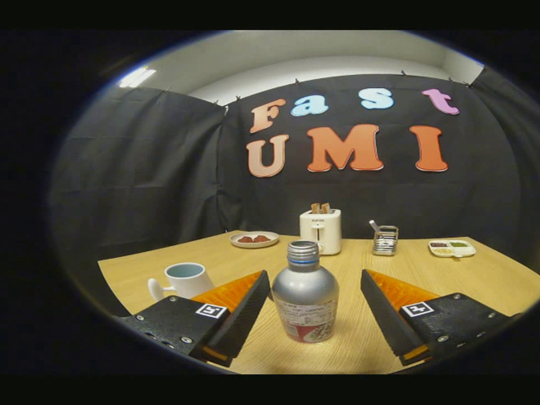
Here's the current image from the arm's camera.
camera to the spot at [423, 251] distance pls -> About 39.7 cm
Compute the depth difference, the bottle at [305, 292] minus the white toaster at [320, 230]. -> About -38.3 cm
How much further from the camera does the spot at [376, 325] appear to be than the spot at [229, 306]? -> About 7.5 cm
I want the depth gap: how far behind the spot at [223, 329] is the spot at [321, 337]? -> About 9.0 cm
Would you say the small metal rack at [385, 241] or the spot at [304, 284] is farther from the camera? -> The small metal rack at [385, 241]
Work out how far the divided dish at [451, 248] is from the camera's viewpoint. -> About 33.0 cm
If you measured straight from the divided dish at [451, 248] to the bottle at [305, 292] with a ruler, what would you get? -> About 54.3 cm
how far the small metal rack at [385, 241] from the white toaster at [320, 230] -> About 20.2 cm
